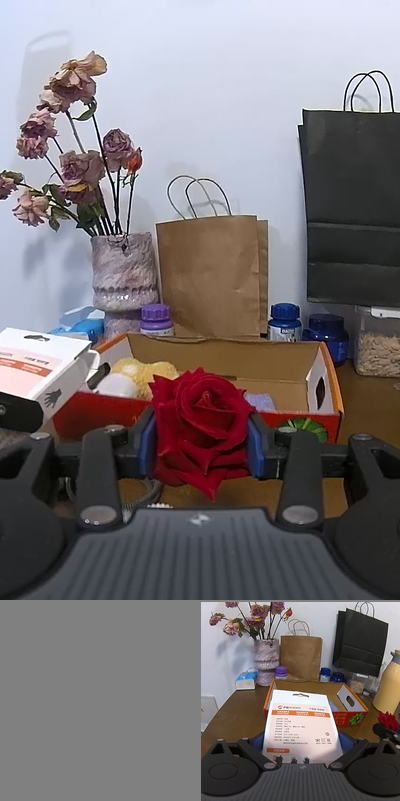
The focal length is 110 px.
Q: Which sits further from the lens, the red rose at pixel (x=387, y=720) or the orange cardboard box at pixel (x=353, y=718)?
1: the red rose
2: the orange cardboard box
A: 2: the orange cardboard box
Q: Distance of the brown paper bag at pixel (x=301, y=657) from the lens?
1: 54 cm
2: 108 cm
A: 1: 54 cm
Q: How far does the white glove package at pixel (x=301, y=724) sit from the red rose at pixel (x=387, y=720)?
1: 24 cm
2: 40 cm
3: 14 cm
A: 3: 14 cm
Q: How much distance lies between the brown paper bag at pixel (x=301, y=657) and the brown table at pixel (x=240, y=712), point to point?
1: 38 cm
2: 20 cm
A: 1: 38 cm
